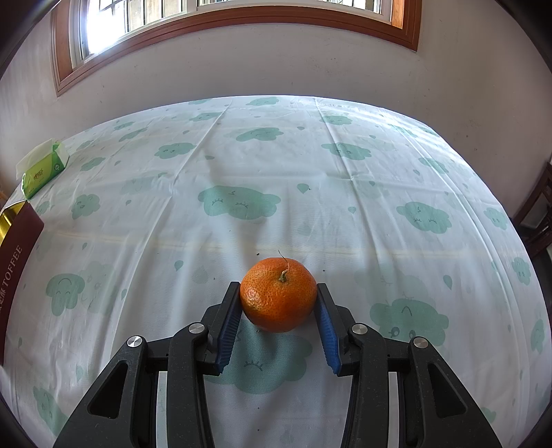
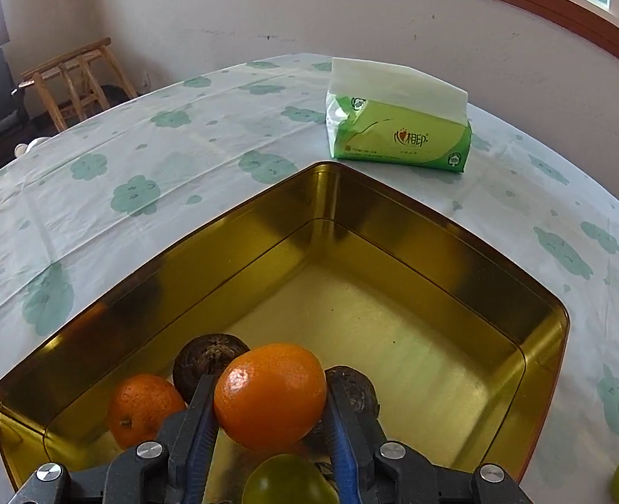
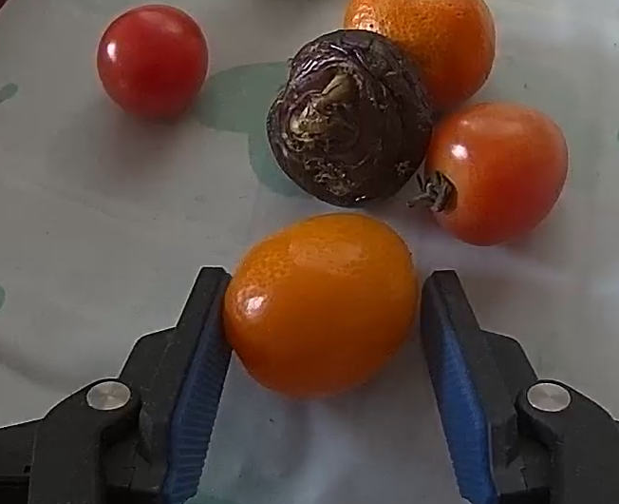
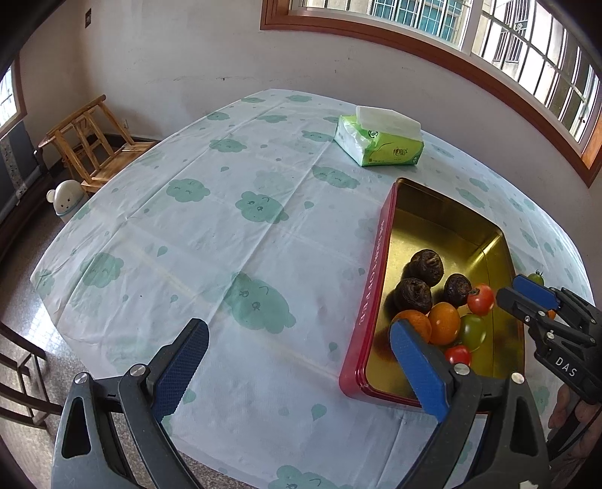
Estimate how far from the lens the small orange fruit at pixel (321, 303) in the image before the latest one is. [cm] Roughly 10.2 cm
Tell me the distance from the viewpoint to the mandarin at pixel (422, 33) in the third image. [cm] Roughly 12.8 cm
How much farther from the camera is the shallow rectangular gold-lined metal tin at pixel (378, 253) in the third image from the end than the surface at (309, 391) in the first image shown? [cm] 13.5 cm
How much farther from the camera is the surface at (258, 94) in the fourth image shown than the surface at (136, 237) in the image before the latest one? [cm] 38.2 cm
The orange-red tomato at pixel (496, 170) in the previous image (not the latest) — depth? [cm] Roughly 11.5 cm
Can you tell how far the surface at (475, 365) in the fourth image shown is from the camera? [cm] Roughly 16.9 cm
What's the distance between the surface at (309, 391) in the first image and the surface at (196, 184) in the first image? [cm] Roughly 19.8 cm
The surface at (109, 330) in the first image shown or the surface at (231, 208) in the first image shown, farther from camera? The surface at (231, 208) in the first image shown
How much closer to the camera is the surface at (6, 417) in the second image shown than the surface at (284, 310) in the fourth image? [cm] 10.1 cm
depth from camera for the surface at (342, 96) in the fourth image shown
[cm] Roughly 70.7 cm
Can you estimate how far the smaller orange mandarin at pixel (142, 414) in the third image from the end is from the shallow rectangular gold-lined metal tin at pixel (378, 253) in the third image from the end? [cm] Roughly 17.1 cm
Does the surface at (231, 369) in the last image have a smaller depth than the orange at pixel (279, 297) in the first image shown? No
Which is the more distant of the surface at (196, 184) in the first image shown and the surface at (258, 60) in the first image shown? The surface at (258, 60) in the first image shown
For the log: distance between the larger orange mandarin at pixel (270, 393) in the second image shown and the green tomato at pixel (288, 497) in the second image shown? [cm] Roughly 4.2 cm
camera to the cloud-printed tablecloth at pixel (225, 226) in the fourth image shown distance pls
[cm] Roughly 23.9 cm
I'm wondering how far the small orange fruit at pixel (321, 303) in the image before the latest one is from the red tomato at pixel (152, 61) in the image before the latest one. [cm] Roughly 8.0 cm
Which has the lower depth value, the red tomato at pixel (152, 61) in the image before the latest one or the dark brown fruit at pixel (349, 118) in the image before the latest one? The dark brown fruit
